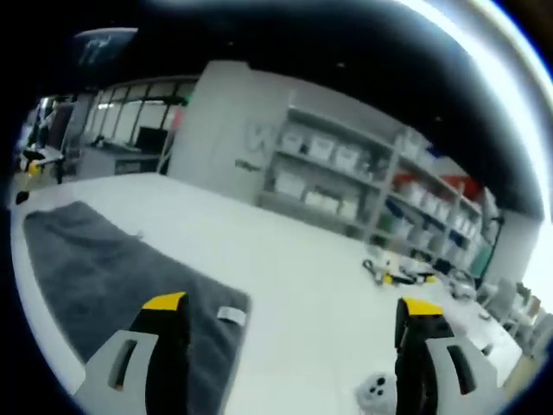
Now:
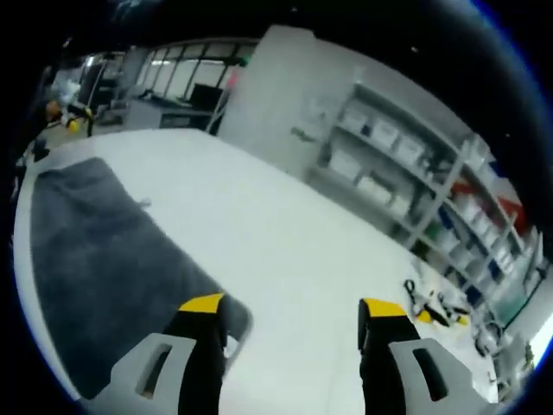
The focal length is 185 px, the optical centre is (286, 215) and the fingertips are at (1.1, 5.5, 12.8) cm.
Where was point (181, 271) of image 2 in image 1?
[189, 279]
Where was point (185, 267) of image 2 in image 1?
[191, 276]
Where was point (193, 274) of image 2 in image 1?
[201, 281]
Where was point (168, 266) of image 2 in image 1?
[178, 277]
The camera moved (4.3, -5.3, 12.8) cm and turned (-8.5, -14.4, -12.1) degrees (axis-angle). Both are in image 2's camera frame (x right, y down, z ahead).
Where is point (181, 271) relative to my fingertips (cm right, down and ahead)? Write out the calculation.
Match in image 1: (189, 279)
Lens distortion: large, but it has little effect on this depth
Without the rotation = (189, 279) rotated by (8.5, 14.4, 12.1) degrees = (237, 231)
Parallax in x = 237 - 181 = 56 px
Pixels from centre = 237 - 286 = -49 px
Depth = (focal length · move right - pixels from centre · move ahead) / parallax = (185 · 4.3 - (-49) · 12.8) / 56 = (795.5 - (-627.2)) / 56 = 1422.7 / 56 = 25.4 cm
Right of the camera ≈ -17.1 cm
Down from the camera ≈ 9.0 cm
From the fingertips = (right, down, depth) - fingertips = (-17.1, 9.0, 25.4) - (1.1, 5.5, 12.8) = (-18.2, 3.5, 12.6) cm
If I closed now, would that point be between the fingertips? no
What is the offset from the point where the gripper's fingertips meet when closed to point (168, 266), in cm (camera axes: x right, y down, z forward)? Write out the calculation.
Match in image 1: (178, 277)
Lens distortion: large, but it has little effect on this depth
Without the rotation = (178, 277) rotated by (8.5, 14.4, 12.1) degrees = (229, 227)
Parallax in x = 229 - 168 = 61 px
Pixels from centre = 229 - 286 = -57 px
Depth = (focal length · move right - pixels from centre · move ahead) / parallax = (185 · 4.3 - (-57) · 12.8) / 61 = (795.5 - (-729.6)) / 61 = 1525.1 / 61 = 25.0 cm
Right of the camera ≈ -19.3 cm
Down from the camera ≈ 8.4 cm
From the fingertips = (right, down, depth) - fingertips = (-19.3, 8.4, 25.0) - (1.1, 5.5, 12.8) = (-20.4, 2.9, 12.2) cm
If I closed now, would that point be between the fingertips? no
